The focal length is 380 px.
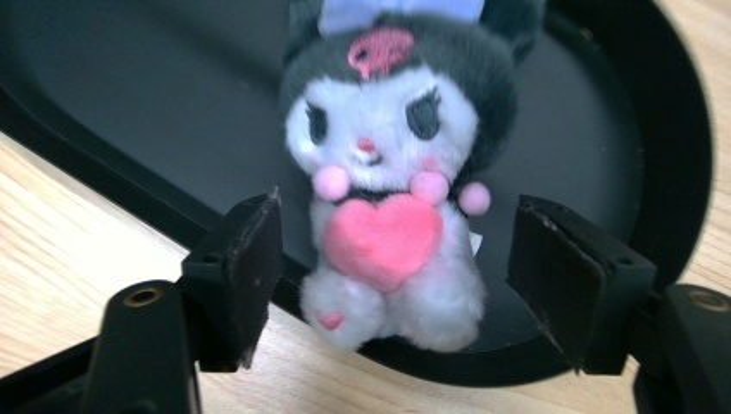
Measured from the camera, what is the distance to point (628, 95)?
0.148 metres

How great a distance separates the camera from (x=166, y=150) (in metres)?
0.148

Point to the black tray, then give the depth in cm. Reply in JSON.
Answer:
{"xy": [156, 130], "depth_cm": 14.8}

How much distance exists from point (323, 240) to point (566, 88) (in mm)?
120

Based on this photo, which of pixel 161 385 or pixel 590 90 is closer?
pixel 161 385

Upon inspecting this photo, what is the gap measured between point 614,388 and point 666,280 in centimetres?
5.4

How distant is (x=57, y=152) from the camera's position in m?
0.137

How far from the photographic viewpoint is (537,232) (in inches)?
3.50

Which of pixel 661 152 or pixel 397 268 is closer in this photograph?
pixel 397 268

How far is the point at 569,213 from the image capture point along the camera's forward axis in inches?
3.53

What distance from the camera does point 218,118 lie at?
14.9 cm

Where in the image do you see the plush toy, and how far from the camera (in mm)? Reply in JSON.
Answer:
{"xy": [388, 214], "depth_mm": 98}

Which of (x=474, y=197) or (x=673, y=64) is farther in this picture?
(x=673, y=64)

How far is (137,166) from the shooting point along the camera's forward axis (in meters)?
0.148

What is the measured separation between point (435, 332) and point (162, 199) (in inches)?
4.55

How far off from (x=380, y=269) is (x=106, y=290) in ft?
0.386

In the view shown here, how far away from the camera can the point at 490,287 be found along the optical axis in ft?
0.482

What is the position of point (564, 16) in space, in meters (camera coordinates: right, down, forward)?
(0.082, -0.079, 0.152)

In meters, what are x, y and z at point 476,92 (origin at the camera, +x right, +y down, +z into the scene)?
(0.031, -0.031, 0.101)
